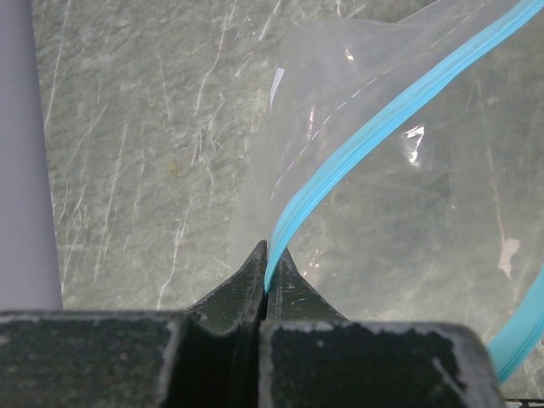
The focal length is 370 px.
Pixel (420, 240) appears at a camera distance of 325 mm.
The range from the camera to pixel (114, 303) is 445 mm.
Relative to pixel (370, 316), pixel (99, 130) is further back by 114 mm.
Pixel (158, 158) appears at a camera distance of 423 mm.
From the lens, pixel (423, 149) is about 324 mm away.
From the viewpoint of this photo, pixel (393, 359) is 31 mm away.
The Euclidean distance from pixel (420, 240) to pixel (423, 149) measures 82 mm.
